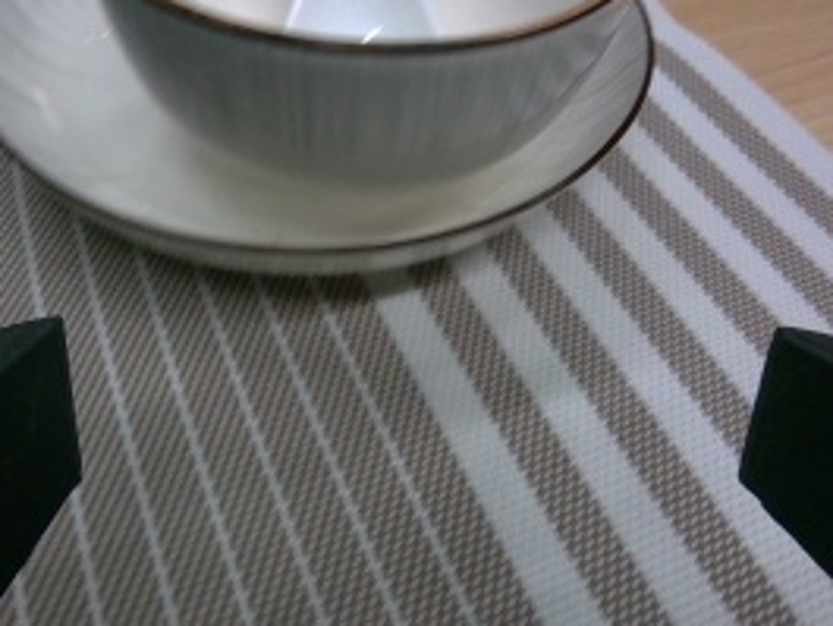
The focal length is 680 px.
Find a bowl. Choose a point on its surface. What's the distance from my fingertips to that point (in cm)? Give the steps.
Where the fingertips would meet: at (404, 369), depth ≈ 11.4 cm
Bowl: at (363, 64), depth ≈ 10.7 cm
Forward = object depth - fingertip depth = 10.7 - 11.4 = -0.7 cm
Right of the fingertips ≈ -0.7 cm
Down from the fingertips ≈ -4.8 cm
Distance = √(forward² + right² + down²) = √((-0.7)² + (-0.7)² + (-4.8)²) = 4.9 cm
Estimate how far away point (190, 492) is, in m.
0.140
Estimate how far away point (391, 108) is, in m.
0.116
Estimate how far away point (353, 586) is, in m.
0.130
